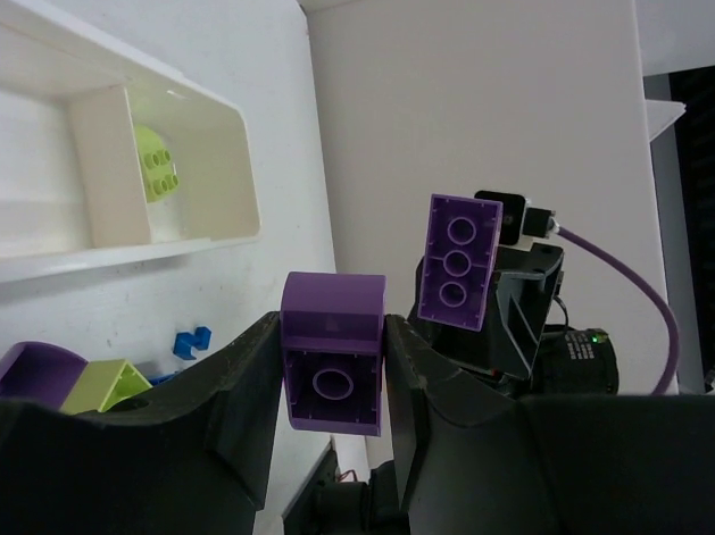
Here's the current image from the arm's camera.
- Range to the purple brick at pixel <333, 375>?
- Somewhere near 150mm.
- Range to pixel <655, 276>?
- Somewhere near 728mm.
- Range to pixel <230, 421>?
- Somewhere near 79mm.
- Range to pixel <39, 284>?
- Somewhere near 214mm.
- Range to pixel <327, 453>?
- Somewhere near 604mm.
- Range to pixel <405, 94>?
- Somewhere near 793mm.
